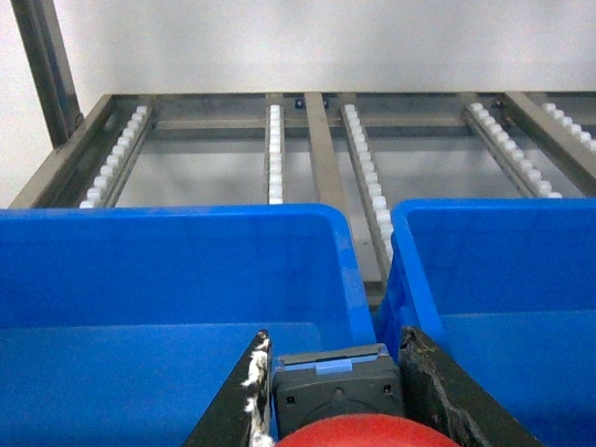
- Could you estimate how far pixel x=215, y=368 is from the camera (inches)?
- Maybe 18in.
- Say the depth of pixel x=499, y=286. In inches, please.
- 19in, roughly.
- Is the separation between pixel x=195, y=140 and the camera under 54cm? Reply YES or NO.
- NO
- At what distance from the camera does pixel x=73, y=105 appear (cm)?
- The camera is 86cm from pixel x=73, y=105.
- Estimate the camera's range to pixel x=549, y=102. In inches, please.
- I'd estimate 41in.
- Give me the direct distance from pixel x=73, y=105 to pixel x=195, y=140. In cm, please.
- It's about 26cm.
